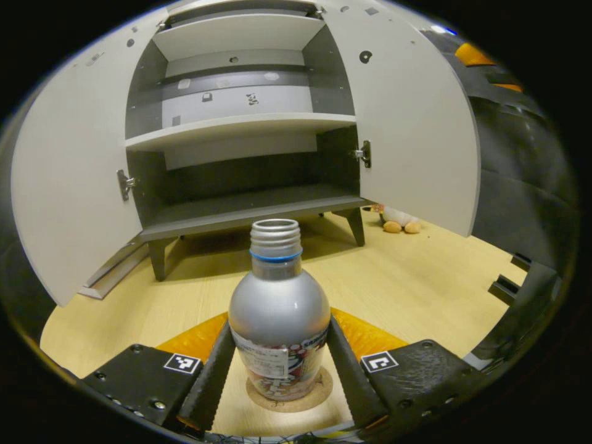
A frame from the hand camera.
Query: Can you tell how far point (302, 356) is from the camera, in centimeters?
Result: 8cm
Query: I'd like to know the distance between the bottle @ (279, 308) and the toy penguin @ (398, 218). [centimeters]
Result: 46cm
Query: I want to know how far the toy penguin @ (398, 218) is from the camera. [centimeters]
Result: 45cm
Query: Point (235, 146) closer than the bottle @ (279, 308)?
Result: no
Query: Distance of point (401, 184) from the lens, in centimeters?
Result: 27cm
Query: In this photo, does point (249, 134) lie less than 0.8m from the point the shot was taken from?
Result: yes
